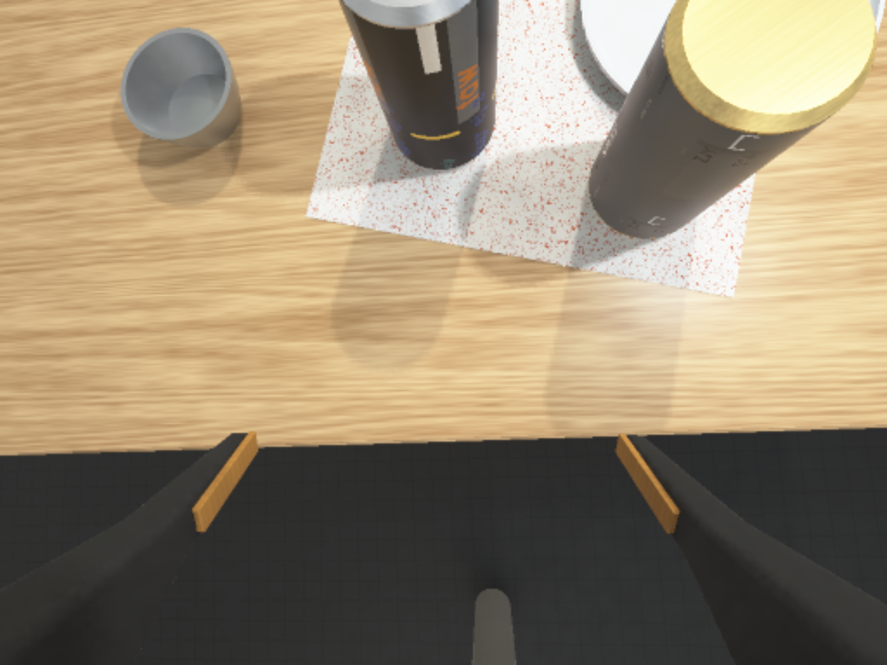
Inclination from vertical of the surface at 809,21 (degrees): 90°
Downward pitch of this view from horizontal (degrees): 82°
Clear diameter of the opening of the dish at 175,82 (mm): 66 millimetres
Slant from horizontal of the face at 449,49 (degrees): 90°
